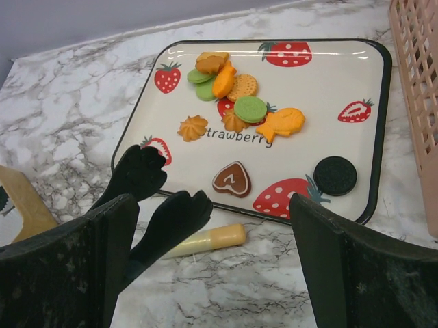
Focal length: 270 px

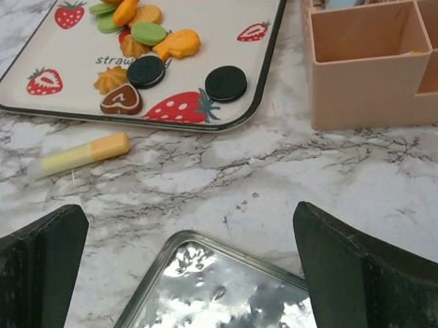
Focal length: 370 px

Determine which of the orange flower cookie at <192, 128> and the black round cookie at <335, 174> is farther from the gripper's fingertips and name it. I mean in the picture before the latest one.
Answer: orange flower cookie
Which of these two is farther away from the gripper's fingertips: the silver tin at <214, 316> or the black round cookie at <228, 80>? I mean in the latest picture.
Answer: black round cookie
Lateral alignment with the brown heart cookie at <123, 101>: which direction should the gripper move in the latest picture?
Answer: left
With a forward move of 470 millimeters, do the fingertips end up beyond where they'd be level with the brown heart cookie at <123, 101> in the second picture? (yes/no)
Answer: yes
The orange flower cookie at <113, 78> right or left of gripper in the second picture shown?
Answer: left
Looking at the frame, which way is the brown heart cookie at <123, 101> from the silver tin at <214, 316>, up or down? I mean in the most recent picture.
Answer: up
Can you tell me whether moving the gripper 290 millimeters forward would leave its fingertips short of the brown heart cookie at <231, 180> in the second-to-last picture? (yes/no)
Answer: no
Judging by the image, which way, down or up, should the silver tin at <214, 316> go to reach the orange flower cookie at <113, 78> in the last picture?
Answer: up
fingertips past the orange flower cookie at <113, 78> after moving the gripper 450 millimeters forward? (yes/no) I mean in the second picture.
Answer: yes
